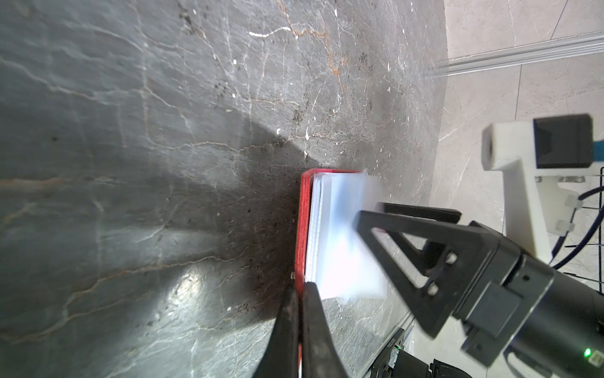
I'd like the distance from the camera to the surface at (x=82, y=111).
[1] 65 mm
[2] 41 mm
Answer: 1
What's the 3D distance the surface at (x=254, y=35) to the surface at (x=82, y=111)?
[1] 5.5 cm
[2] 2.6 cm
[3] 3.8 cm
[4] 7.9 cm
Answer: 4
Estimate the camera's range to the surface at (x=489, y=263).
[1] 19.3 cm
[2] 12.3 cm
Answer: 2
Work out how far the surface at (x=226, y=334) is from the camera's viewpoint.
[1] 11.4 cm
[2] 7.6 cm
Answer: 1
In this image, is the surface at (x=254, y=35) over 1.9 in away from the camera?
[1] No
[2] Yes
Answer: 2
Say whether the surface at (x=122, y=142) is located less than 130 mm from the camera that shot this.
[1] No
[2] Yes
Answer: 2
